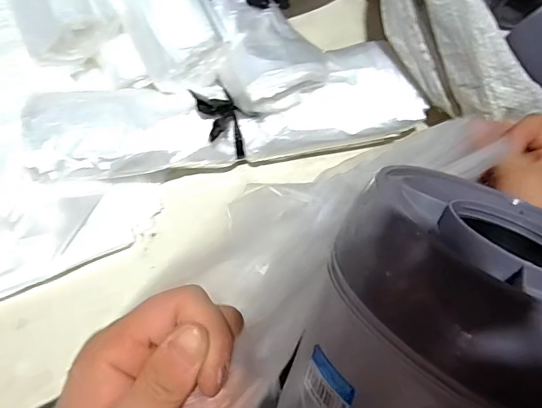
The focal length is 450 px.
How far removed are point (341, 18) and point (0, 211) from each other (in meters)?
0.43

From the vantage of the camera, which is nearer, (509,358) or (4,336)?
(509,358)

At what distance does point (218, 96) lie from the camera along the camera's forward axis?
0.46m

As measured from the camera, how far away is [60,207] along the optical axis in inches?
16.88

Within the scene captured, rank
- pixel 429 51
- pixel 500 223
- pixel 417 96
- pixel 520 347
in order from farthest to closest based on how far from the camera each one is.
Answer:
pixel 417 96
pixel 429 51
pixel 500 223
pixel 520 347

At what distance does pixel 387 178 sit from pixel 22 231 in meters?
0.37

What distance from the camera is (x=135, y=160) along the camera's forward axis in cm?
43.7

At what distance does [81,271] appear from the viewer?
0.46 m

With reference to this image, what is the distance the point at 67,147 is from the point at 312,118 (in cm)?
23.5

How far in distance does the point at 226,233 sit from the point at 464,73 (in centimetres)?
27.3

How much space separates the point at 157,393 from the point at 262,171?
1.047 ft

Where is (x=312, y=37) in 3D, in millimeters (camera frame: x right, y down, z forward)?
(50, -204, 556)

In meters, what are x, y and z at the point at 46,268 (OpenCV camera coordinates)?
(-0.220, 0.063, 0.445)

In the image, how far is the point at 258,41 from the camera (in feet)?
1.47

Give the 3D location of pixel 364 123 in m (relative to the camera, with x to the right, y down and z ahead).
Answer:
(0.093, -0.080, 0.454)

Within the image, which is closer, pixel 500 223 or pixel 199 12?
pixel 500 223

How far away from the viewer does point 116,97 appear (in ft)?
1.48

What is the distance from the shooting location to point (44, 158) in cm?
42.3

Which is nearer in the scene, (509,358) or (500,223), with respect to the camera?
(509,358)

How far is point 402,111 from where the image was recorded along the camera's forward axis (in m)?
0.46

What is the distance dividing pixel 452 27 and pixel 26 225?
42.6 cm

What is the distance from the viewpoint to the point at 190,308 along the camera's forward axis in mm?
195

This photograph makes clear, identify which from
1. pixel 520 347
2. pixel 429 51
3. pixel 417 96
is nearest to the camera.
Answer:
pixel 520 347
